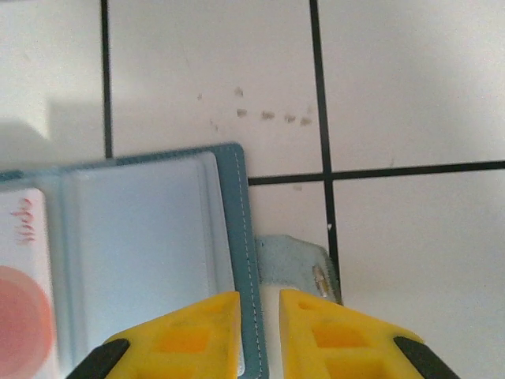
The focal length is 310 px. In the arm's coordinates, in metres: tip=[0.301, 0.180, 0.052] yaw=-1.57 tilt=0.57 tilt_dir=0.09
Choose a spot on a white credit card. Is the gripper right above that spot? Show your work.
White credit card: at (28, 354)
Where the gripper would land: (263, 283)
Offset right in the picture ≈ -0.100 m
Offset up in the picture ≈ -0.029 m
Picture right, in the arm's axes = (cos(yaw), sin(yaw)) = (cos(-1.57), sin(-1.57)) = (0.001, -1.000)
Picture up, in the arm's axes = (-sin(yaw), cos(yaw)) = (1.000, 0.001)
Move = offset right × picture right + offset up × picture up = -0.100 × (0.001, -1.000) + (-0.029) × (1.000, 0.001) = (-0.029, 0.100) m
Target = tip + move = (0.301, 0.180) + (-0.029, 0.100) = (0.272, 0.280) m
Distance to move = √((-0.029)² + 0.100²) = 0.104 m
Lined up (within 0.02 m)? 0.104 ≥ 0.02, so no
